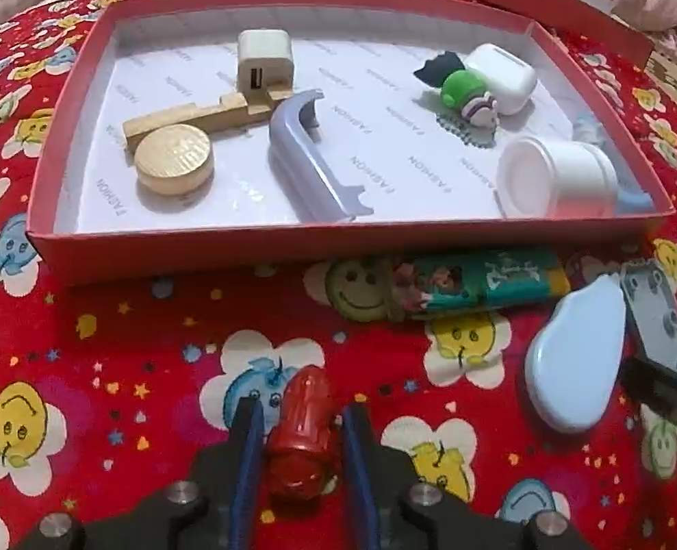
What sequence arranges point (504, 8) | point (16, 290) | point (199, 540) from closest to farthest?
point (199, 540) → point (16, 290) → point (504, 8)

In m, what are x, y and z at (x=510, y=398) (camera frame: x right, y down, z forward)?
(0.061, 0.042, 0.133)

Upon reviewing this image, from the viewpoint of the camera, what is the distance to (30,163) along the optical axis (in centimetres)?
15.1

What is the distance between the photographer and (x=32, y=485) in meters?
0.09

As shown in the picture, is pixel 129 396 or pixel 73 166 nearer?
pixel 129 396

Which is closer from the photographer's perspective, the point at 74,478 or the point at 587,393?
the point at 74,478

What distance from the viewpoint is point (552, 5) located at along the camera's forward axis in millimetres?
348

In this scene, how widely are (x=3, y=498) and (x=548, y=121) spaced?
12.47 inches

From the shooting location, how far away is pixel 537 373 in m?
0.13

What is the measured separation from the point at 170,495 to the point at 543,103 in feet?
0.92

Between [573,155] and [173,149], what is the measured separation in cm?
15.6

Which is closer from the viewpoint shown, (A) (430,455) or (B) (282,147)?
(A) (430,455)

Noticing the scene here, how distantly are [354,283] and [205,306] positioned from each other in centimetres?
5.1

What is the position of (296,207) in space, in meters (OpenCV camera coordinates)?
(-0.015, -0.025, 0.156)

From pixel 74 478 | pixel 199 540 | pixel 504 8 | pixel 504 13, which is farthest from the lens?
pixel 504 8

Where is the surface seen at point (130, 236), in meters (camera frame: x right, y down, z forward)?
(-0.057, -0.011, 0.105)

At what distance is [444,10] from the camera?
0.748 ft

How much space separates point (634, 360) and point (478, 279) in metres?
0.08

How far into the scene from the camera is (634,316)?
157 mm

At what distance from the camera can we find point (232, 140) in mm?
168

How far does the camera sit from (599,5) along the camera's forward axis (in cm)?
42.9

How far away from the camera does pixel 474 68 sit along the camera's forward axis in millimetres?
200

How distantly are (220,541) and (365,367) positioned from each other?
0.08 metres
